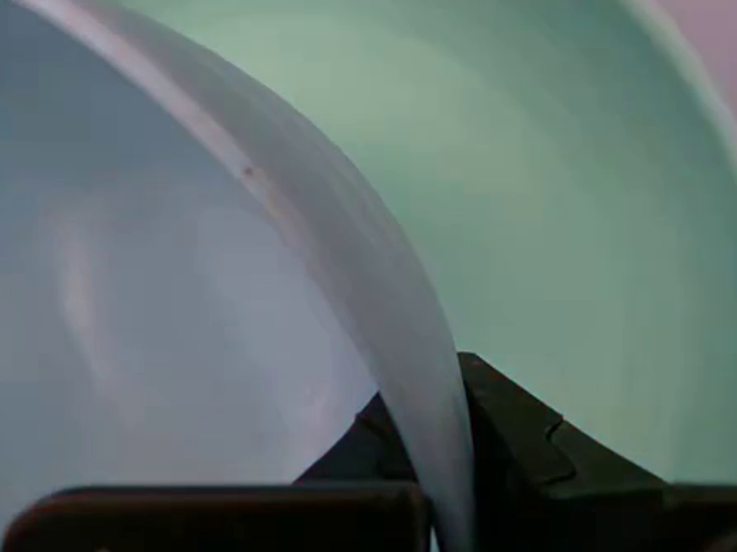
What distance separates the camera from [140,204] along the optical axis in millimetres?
127

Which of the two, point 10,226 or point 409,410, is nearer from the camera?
point 409,410

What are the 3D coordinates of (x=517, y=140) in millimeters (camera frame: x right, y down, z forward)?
(38, -35, 138)

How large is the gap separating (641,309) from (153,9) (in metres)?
0.158

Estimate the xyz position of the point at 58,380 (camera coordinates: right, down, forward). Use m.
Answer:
(-0.080, 0.027, 0.139)

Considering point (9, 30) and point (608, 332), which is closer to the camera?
point (9, 30)

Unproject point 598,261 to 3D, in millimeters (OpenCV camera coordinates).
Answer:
(60, -4, 138)

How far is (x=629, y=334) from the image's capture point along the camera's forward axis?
5.49 inches

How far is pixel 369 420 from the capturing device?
0.241 ft

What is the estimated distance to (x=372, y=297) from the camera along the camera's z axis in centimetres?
6.8

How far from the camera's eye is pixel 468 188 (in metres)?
0.143

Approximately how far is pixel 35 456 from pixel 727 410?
0.593ft

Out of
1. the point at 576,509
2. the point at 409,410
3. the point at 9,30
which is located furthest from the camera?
the point at 9,30

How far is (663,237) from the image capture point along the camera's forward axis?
133mm

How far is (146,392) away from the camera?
141 mm

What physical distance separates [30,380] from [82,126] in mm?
67

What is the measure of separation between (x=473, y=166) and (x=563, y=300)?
0.043 meters

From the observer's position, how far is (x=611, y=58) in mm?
128

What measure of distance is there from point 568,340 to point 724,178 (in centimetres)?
5.5

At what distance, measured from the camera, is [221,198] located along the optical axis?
126 millimetres

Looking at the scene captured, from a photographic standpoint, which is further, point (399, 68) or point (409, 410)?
point (399, 68)

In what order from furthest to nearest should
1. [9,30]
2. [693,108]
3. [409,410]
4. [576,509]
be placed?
1. [693,108]
2. [9,30]
3. [409,410]
4. [576,509]
